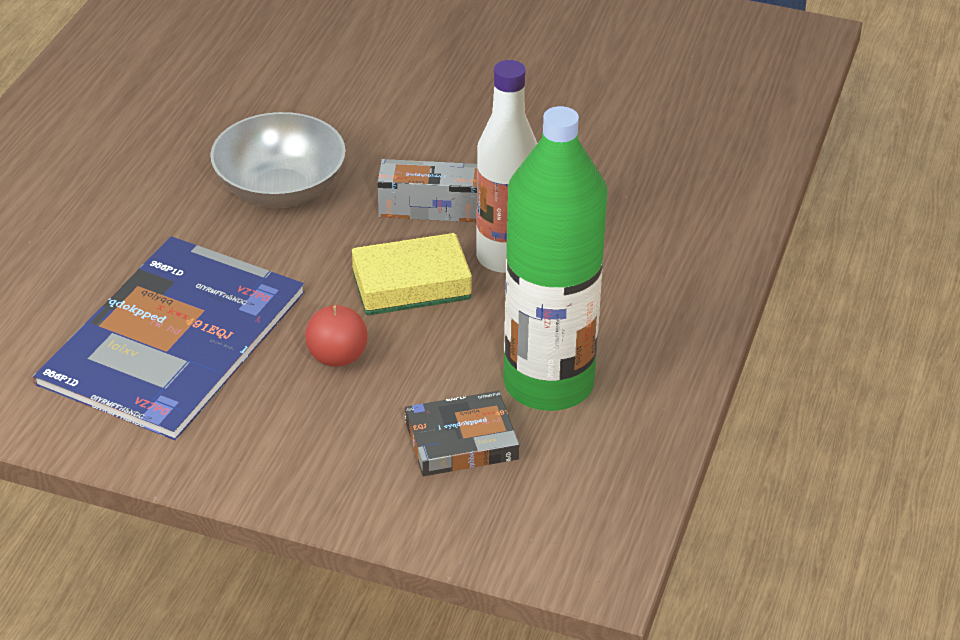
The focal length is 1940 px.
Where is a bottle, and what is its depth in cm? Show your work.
Position in the image: (554, 269)
Edge pixels: (506, 256), (602, 260)
Span in pixels = sqrt((602 - 506)^2 + (260 - 256)^2) = 96 px
True span: about 8.6 cm
Distance = focal length * true span / span in pixels = 1940 * 8.6 / 96 = 173.8 cm
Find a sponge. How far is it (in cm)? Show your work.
Position in the image: (411, 274)
Edge pixels: (356, 282), (467, 265)
Span in pixels = sqrt((467 - 356)^2 + (282 - 265)^2) = 112 px
True span: about 11.2 cm
Distance = focal length * true span / span in pixels = 1940 * 11.2 / 112 = 194.0 cm
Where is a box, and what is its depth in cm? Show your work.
Position in the image: (461, 433)
Edge pixels: (412, 441), (511, 424)
Span in pixels = sqrt((511 - 412)^2 + (441 - 424)^2) = 100 px
True span: about 9.4 cm
Distance = focal length * true span / span in pixels = 1940 * 9.4 / 100 = 182.4 cm
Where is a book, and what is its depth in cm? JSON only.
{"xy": [170, 337], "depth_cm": 188.8}
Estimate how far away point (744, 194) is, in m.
2.08
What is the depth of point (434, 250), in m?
1.96
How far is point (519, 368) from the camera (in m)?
1.81
